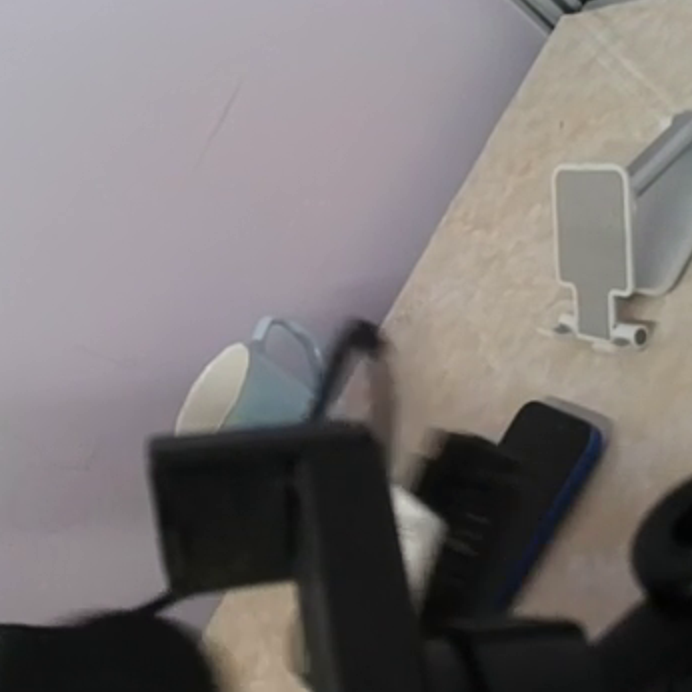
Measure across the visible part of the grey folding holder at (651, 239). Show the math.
True size ≈ 13.7 cm
Opposite edges: (561, 333), (674, 119)
Size in pixels = sqrt((674 - 561)^2 + (333 - 119)^2) = 242 px
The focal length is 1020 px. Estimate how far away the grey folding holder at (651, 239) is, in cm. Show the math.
Distance from the camera = focal length * true size / size in pixels = 1020 * 13.7 / 242 = 57.7 cm
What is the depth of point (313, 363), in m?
0.715
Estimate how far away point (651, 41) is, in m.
0.654
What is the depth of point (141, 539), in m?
0.782
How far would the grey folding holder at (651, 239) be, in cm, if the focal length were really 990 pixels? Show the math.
Distance from the camera = focal length * true size / size in pixels = 990 * 13.7 / 242 = 56.0 cm
